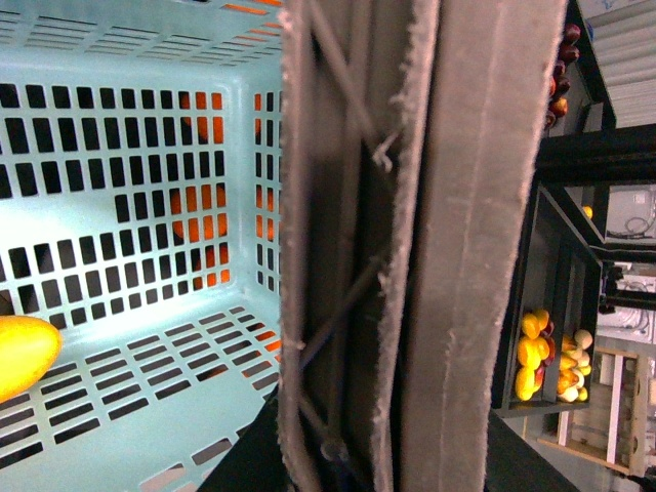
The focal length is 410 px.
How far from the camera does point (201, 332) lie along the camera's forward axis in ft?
1.09

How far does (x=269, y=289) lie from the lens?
37.4 cm

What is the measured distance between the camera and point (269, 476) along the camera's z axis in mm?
55

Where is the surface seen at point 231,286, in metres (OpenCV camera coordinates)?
(-0.088, 0.032, 0.377)

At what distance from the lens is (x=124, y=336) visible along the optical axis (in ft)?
1.04

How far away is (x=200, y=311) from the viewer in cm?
35.6

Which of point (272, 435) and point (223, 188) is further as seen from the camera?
point (223, 188)

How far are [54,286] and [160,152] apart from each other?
0.388 ft

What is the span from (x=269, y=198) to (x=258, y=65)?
101mm

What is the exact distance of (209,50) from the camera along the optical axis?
9.85 inches

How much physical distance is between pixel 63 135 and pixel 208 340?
0.17m

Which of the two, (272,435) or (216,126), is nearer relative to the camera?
(272,435)

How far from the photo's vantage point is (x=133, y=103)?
279mm

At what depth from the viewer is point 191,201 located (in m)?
0.33

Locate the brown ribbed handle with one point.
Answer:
(411, 246)

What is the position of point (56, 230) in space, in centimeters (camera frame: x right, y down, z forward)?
(-18.0, -1.4, 27.1)

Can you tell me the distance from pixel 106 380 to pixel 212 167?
174 mm
